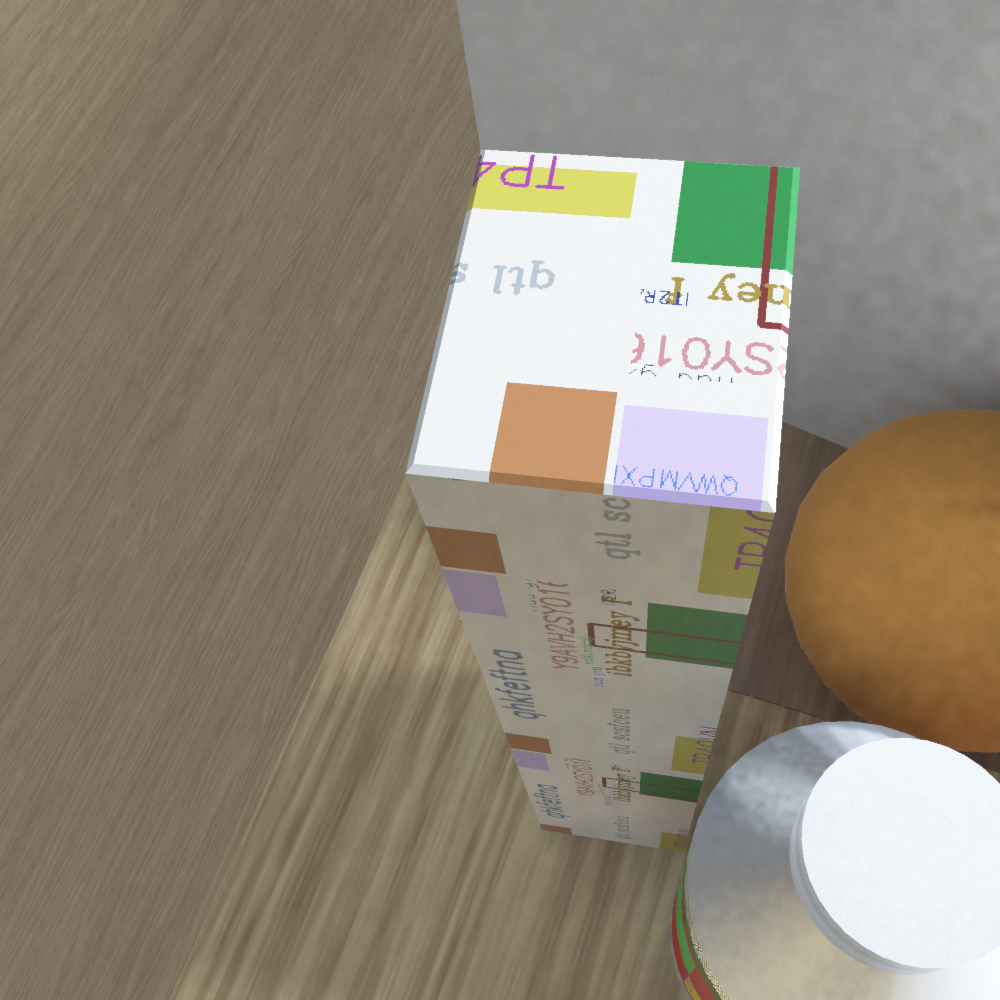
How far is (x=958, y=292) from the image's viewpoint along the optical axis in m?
0.25

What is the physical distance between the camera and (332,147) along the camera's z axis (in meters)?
1.30

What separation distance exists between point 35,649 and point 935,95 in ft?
3.32

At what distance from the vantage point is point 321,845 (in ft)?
0.95

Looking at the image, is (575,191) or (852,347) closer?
(575,191)

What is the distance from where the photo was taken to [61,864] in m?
0.96

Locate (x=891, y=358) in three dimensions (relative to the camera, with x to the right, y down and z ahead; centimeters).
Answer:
(9.8, -3.6, 28.1)

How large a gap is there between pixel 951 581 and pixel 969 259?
0.07m

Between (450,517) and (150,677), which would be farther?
(150,677)

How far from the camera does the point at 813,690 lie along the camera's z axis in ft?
0.97

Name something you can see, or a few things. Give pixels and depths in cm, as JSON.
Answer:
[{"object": "bottle", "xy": [843, 873], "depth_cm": 15.0}]

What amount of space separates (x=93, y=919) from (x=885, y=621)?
2.879ft

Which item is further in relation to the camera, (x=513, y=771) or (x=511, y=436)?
(x=513, y=771)

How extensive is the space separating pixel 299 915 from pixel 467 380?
0.693 feet

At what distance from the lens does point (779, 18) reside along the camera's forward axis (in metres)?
0.21

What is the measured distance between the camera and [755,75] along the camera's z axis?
0.23 m

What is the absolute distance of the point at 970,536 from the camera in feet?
0.76

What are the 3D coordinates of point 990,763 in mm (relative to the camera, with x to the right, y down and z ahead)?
(124, 66, 282)
